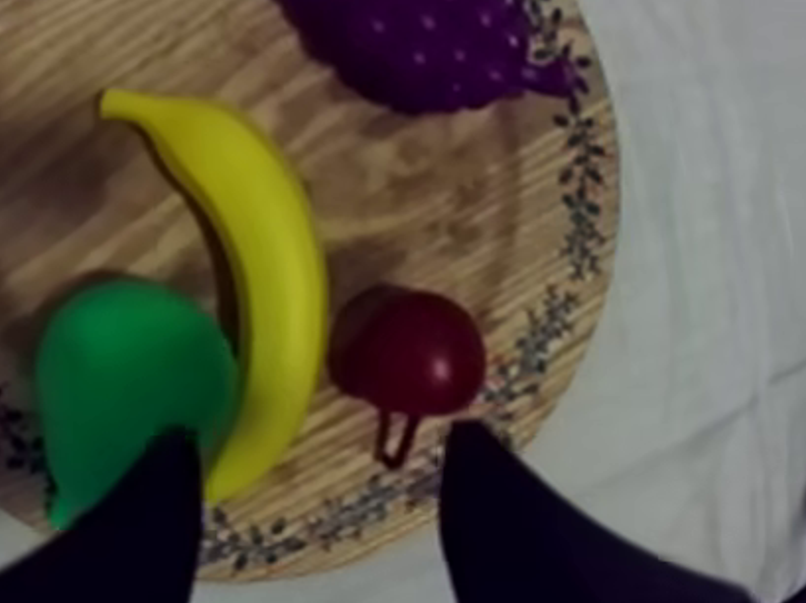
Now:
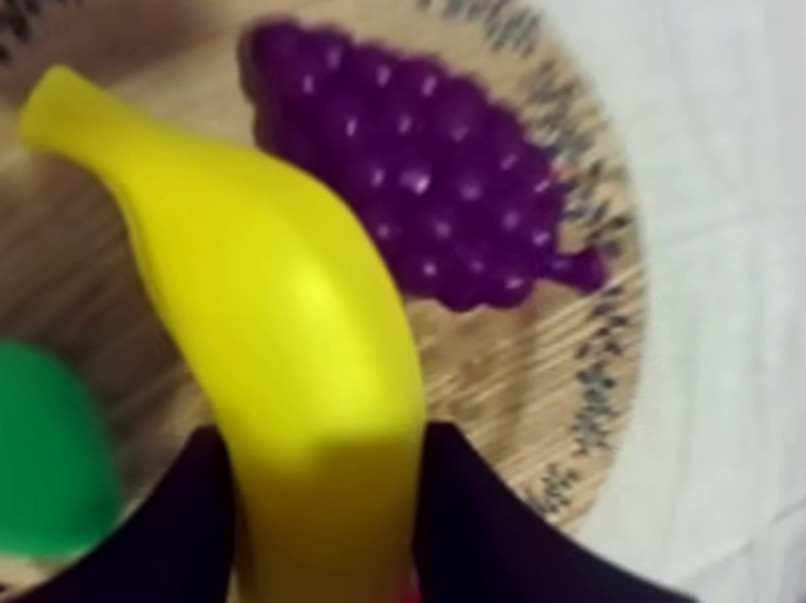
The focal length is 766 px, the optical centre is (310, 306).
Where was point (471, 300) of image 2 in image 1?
[458, 99]
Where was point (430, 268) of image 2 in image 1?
[420, 58]
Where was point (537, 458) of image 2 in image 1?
[535, 279]
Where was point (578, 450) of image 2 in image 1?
[573, 273]
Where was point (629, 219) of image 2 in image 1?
[591, 61]
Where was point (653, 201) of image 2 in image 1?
[610, 54]
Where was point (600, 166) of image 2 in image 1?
[559, 13]
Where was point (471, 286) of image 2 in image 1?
[458, 76]
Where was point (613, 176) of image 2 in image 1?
[572, 23]
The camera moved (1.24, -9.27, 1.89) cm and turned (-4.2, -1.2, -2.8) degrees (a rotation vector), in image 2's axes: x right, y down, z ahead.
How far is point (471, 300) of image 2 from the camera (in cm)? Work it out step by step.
In image 1: (458, 99)
Lens distortion: too large to triangulate
Depth ~ 24.2 cm
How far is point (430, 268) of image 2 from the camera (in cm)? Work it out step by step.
In image 1: (420, 58)
Lens distortion: too large to triangulate
Depth ~ 23.0 cm
